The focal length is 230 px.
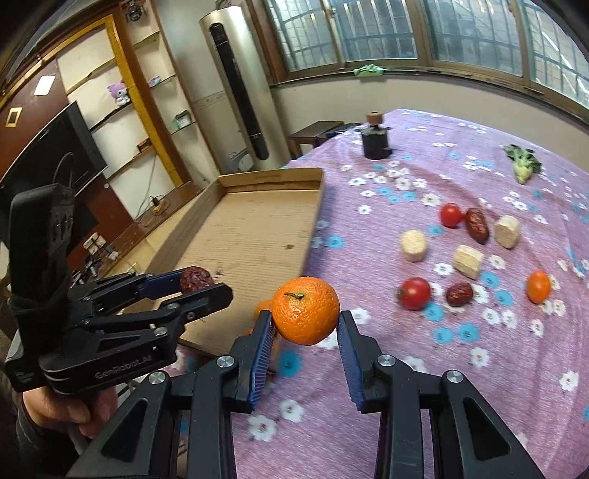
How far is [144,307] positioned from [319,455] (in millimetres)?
246

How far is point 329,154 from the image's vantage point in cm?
46.9

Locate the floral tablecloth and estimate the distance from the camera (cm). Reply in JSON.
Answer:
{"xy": [471, 374], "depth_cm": 12.9}

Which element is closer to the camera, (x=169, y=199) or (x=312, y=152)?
(x=312, y=152)

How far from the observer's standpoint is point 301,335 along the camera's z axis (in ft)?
0.343

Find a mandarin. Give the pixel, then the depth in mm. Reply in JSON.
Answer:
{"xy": [304, 310], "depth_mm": 105}

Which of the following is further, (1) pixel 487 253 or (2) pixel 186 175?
(2) pixel 186 175

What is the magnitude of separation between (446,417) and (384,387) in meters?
0.026

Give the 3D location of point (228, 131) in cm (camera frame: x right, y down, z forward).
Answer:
(-63.5, -103.4, 201.2)

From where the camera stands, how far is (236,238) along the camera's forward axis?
33.1 centimetres

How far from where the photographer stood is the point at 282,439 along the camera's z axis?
135 millimetres

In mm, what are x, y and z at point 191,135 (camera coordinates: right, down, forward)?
(-909, -930, 1798)

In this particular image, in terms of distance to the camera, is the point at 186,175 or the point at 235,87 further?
the point at 186,175

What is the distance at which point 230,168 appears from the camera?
2201 millimetres

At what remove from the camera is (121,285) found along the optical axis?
15.0cm

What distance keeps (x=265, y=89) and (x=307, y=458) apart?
2.162m

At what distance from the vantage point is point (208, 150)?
188.9cm

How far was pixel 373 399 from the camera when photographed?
2.40 inches

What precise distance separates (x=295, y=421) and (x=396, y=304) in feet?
0.466
